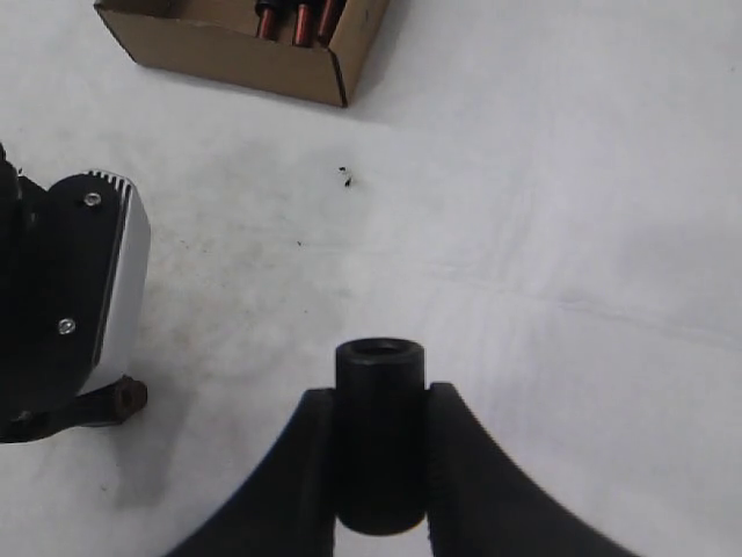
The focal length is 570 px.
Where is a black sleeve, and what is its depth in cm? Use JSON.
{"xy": [379, 428], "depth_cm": 10.4}
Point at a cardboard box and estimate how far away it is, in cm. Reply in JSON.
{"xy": [248, 51], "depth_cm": 30.8}
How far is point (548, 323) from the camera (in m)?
0.280
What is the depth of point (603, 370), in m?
0.270
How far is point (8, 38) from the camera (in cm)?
37.2
